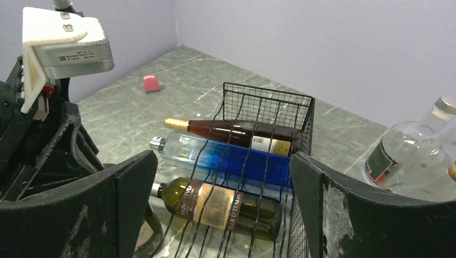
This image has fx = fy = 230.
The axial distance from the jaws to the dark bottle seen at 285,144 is 210 mm.
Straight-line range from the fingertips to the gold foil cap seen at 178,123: 432 mm.
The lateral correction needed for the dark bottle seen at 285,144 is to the right.
